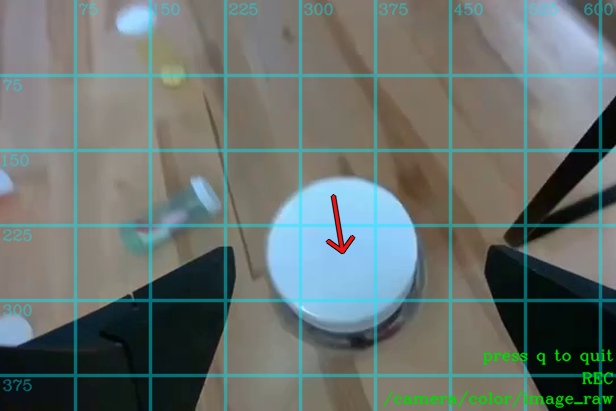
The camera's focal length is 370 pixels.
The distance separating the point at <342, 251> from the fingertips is 21 millimeters.
